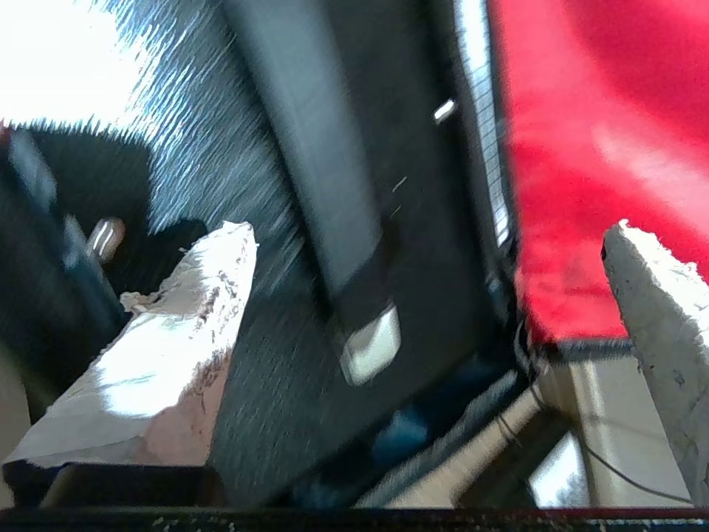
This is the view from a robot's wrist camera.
Q1. Range to point (492,467)?
A1. Along the camera's viewing axis, point (492,467) is 52.8cm out.

Q2. Report the point-to-point distance between the case @ (330,221) and point (259,66).
A2. In the real scene, the case @ (330,221) and point (259,66) are separated by 6.4cm, point to point.

Q3. how much deeper in the frame is the case @ (330,221) than point (94,159)
A3. Subtracting the depth of point (94,159) from that of the case @ (330,221) gives 4.1cm.

